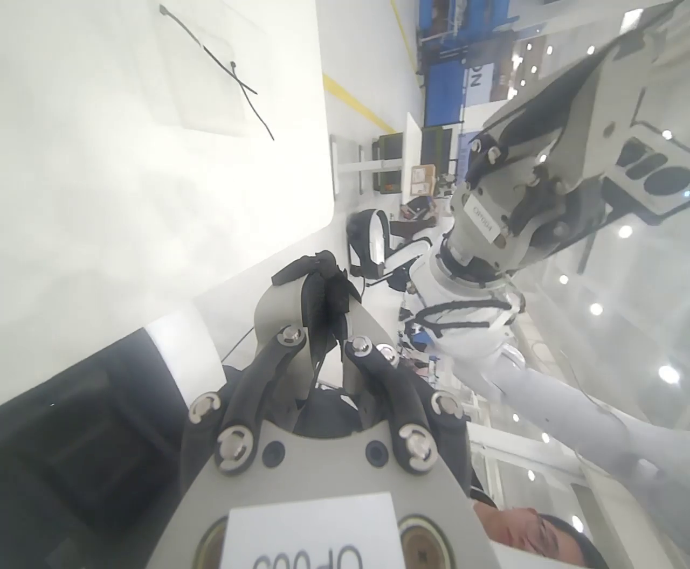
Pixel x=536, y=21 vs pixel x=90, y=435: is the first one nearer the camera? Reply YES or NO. NO
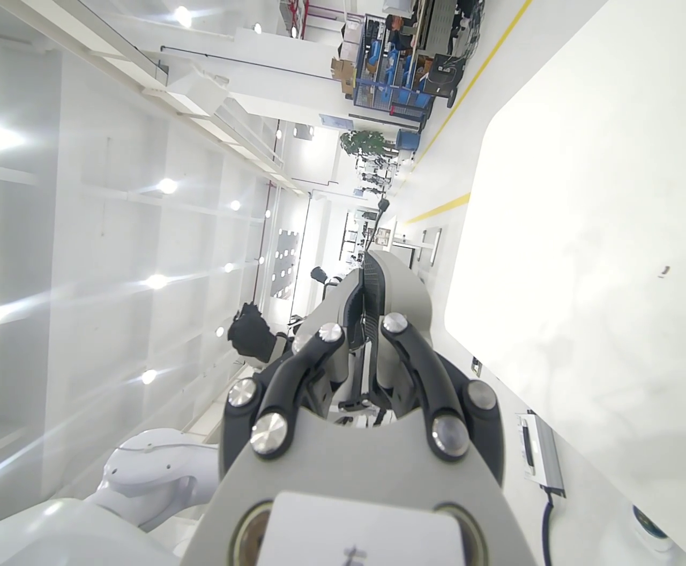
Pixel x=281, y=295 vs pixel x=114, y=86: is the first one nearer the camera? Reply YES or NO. NO
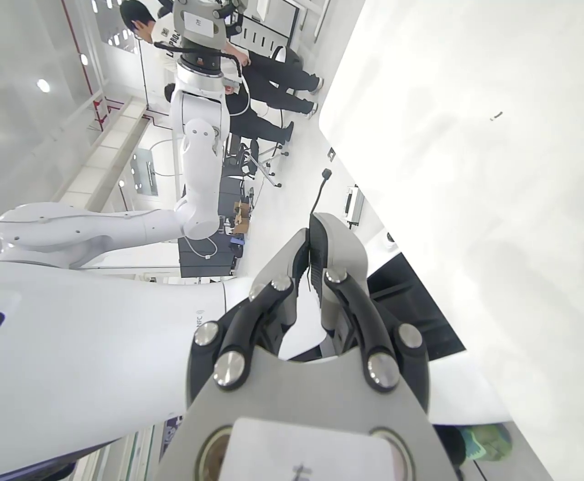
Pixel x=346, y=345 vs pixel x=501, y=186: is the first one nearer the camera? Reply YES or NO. YES
